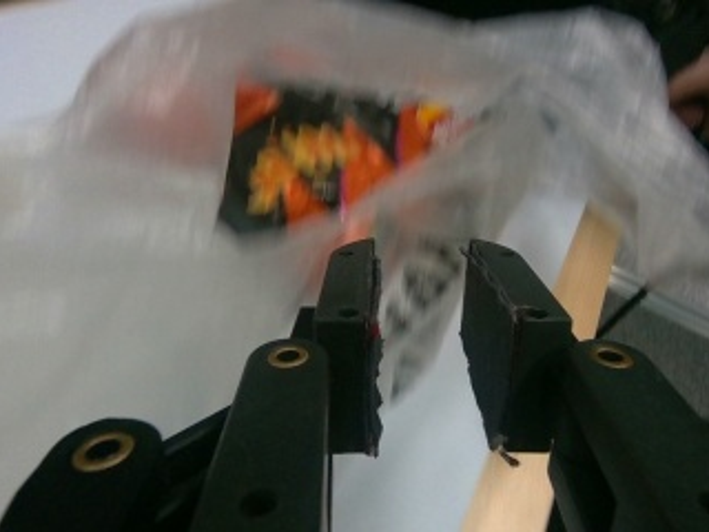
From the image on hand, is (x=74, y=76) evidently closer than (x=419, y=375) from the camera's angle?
No

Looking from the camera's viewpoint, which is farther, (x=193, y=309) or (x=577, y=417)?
(x=193, y=309)

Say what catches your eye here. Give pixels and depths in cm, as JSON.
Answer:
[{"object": "bag", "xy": [49, 222], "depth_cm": 26.8}]

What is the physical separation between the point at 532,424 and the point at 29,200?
0.971 ft

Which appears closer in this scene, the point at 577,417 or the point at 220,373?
the point at 577,417

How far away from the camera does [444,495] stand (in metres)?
0.192

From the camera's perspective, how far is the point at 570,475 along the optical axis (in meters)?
0.067

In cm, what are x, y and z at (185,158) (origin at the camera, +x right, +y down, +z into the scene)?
(-10.7, -6.8, 30.8)

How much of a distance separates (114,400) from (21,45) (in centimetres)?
34.5

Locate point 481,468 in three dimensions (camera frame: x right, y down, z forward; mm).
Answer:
(55, 87, 203)

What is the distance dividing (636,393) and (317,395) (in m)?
0.041

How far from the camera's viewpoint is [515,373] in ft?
0.245

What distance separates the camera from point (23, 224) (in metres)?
0.264

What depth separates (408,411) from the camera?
0.214 metres

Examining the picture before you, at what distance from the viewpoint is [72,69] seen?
0.381 m

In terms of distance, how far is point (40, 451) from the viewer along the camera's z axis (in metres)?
0.189

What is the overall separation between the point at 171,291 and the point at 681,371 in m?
1.198

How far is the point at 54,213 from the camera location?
27.2cm
